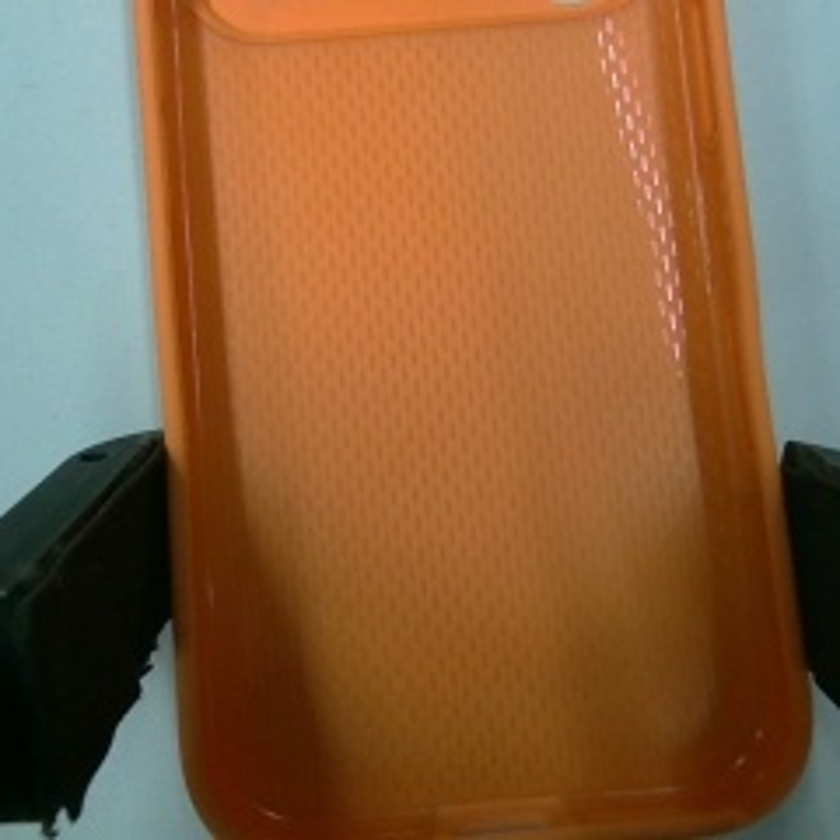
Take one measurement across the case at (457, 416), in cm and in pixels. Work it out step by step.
Actual size ≈ 7.2 cm
Opposite edges: (168, 435), (765, 397)
Apparent size = √((765 − 168)² + (435 − 397)²) = 598 px
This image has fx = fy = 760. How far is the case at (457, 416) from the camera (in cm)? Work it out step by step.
Distance = focal length × actual size / apparent size = 760 × 7.2 / 598 = 9.2 cm
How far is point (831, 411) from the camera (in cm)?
11.3
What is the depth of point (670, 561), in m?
0.096
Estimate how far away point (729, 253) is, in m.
0.094
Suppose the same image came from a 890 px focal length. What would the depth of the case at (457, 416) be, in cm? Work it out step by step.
Distance = focal length × actual size / apparent size = 890 × 7.2 / 598 = 10.7 cm
